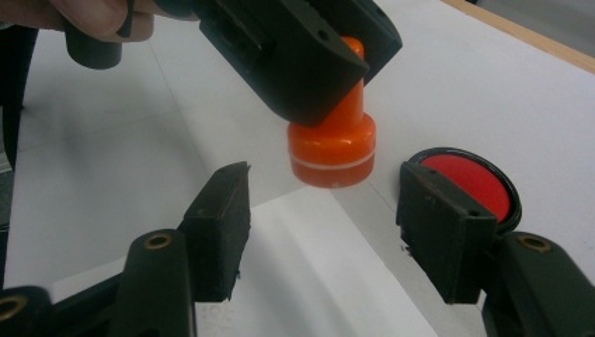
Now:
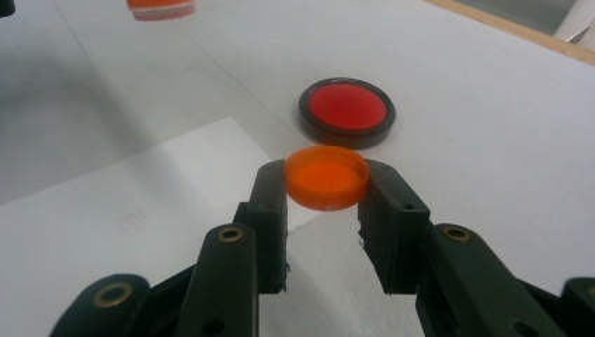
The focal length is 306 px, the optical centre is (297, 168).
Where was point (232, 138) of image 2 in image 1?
[326, 212]
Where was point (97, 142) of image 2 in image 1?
[178, 198]
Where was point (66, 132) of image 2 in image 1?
[147, 181]
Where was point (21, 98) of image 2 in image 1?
[104, 132]
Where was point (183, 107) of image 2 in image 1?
[269, 162]
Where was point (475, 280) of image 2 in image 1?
on the gripper
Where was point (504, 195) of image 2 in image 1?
out of view
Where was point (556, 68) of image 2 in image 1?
out of view
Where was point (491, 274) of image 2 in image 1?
on the gripper
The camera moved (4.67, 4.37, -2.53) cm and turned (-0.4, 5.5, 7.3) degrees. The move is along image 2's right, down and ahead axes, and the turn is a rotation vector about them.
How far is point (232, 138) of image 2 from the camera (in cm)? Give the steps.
Same point in image 1: (326, 212)
Lens distortion: small
With the camera's turn undone = (326, 212) rotated by (0.4, -5.5, -7.3) degrees = (302, 207)
Parallax in x = 302 − 232 = 70 px
Pixels from centre = 302 − 297 = 5 px
Depth = (focal length × move right − pixels from centre × move ahead) / parallax = (306 × 4.67 − 5 × (-2.53)) / 70 = (1429.02 − (-12.65)) / 70 = 1441.67 / 70 = 20.6 cm
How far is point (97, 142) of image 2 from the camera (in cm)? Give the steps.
Same point in image 1: (178, 198)
Lens distortion: small
With the camera's turn undone = (178, 198) rotated by (0.4, -5.5, -7.3) degrees = (148, 215)
Parallax in y = 215 − 142 = 73 px
Pixels from centre = 215 − 168 = 47 px
Depth = (focal length × move down − pixels from centre × move ahead) / parallax = (306 × 4.37 − 47 × (-2.53)) / 73 = (1337.22 − (-118.91)) / 73 = 1456.13 / 73 = 19.9 cm
